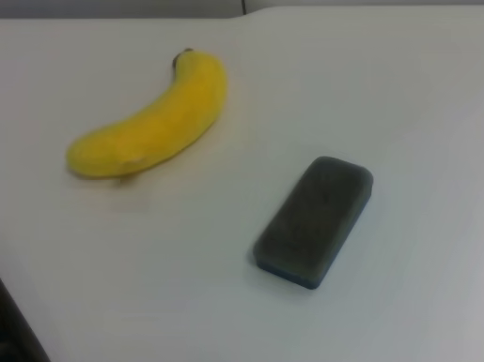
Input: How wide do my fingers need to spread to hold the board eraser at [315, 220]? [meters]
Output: 0.056m
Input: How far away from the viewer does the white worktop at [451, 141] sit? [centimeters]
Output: 50.3cm
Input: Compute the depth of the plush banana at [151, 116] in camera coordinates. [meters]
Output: 0.489m
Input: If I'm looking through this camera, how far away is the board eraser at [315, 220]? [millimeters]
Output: 434mm
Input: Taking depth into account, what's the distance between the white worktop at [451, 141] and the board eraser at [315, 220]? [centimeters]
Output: 15.5cm
